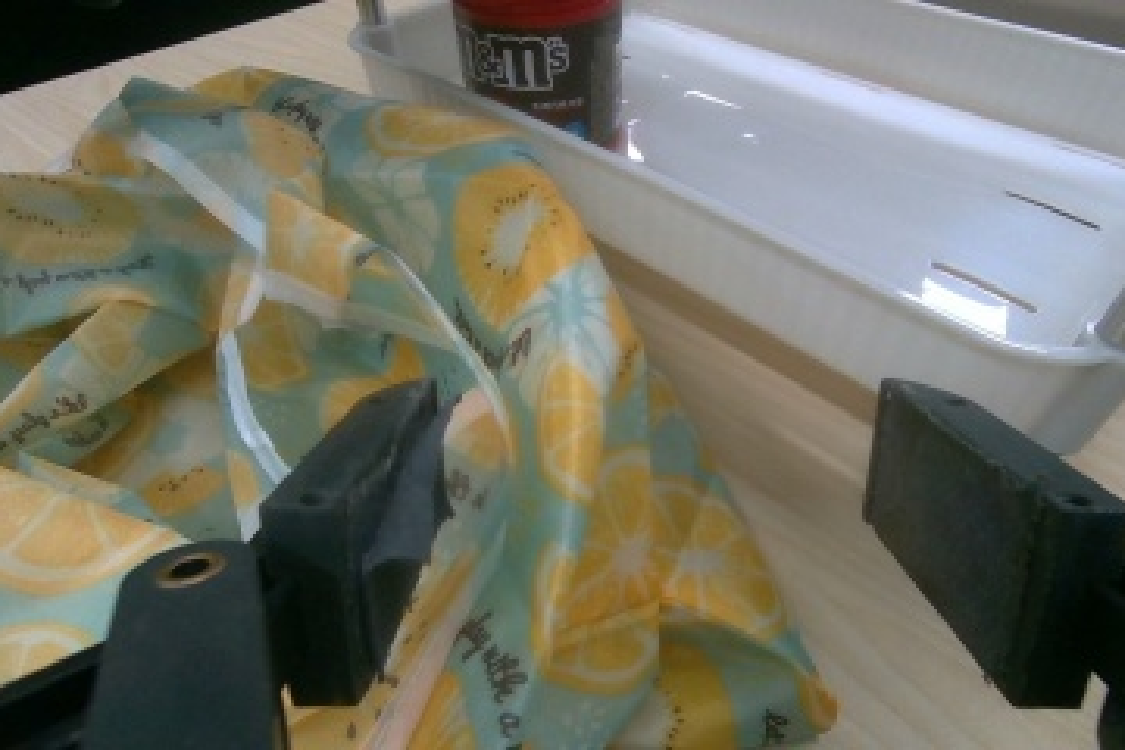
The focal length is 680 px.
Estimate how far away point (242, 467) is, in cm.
16.7
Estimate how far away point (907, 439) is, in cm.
9.3
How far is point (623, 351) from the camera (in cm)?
13.9
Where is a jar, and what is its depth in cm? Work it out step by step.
Position in the image: (542, 60)
Opposite edges: (464, 75), (620, 75)
Apparent span = 620 - 464 = 156 px
True span ≈ 6.1 cm
Depth = focal length × true span / apparent span = 680 × 6.1 / 156 = 26.6 cm
